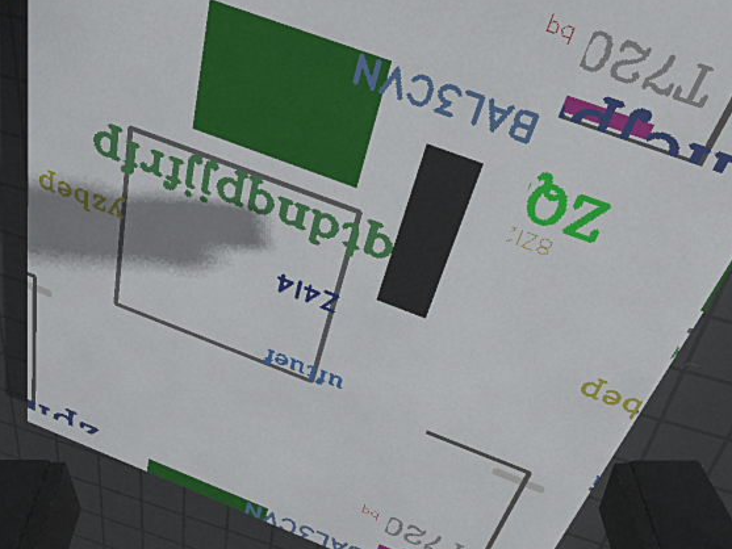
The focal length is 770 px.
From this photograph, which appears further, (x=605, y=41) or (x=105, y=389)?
(x=105, y=389)

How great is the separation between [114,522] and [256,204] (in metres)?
0.145

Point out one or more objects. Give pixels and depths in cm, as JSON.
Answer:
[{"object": "book", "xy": [385, 223], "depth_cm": 16.1}]

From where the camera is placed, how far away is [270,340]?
0.609ft

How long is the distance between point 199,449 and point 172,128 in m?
0.094

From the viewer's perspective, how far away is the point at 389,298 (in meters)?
0.170

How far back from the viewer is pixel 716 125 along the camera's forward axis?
0.438 ft

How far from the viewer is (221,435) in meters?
0.207

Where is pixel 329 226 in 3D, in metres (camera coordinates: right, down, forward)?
(-0.008, -0.010, 0.165)

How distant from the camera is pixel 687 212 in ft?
0.468

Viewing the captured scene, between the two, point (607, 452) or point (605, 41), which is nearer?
point (605, 41)

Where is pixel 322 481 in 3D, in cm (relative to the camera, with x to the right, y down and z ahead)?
(-1.2, 5.5, 20.5)

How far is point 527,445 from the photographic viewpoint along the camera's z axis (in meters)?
0.180

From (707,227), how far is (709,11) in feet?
0.128

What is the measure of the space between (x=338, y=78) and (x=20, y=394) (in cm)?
15.4

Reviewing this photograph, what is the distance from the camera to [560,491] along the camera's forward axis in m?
0.184

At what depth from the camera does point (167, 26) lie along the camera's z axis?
0.152m
